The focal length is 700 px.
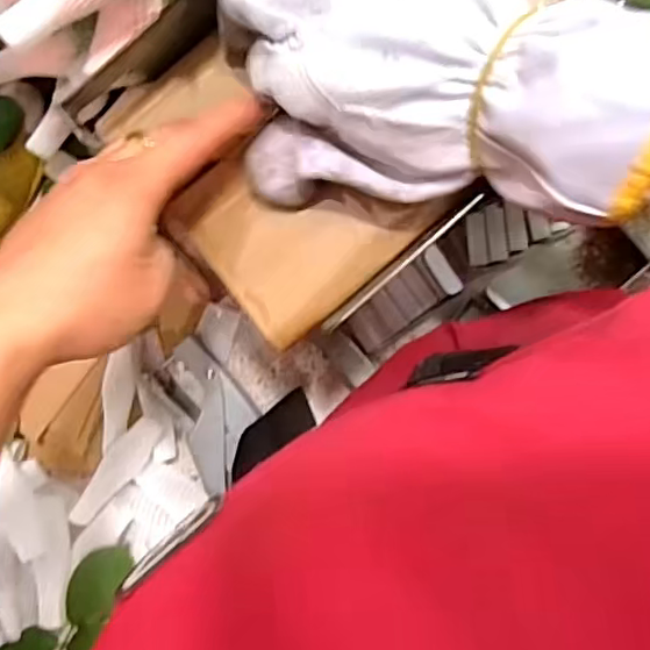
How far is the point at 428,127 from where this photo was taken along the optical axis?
0.272 m

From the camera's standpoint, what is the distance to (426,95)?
0.868ft

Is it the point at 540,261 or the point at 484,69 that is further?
the point at 540,261

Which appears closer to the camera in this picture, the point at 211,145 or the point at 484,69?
the point at 484,69

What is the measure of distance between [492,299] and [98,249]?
0.292 meters

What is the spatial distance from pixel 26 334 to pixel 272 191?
128mm

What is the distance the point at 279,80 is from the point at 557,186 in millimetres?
115

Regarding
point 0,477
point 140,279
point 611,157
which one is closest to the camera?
point 611,157

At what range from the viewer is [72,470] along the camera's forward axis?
497mm

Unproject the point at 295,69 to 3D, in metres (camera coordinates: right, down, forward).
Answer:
(-0.012, -0.101, 0.273)

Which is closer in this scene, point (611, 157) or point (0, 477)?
point (611, 157)

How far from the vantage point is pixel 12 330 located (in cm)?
24.9

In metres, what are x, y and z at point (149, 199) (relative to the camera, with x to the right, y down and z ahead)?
(-0.071, -0.051, 0.278)

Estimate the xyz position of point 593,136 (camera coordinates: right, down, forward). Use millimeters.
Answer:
(92, -65, 243)

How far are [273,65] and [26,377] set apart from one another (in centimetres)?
15.6

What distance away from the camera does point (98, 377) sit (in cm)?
47.9

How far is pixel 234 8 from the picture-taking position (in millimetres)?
281

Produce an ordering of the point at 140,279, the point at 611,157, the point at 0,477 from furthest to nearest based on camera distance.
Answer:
the point at 0,477 > the point at 140,279 > the point at 611,157

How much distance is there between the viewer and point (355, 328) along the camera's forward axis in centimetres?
48.5

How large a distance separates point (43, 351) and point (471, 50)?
0.196 metres

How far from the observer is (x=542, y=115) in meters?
0.246

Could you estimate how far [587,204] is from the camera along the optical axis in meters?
0.259

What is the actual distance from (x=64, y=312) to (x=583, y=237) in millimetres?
365
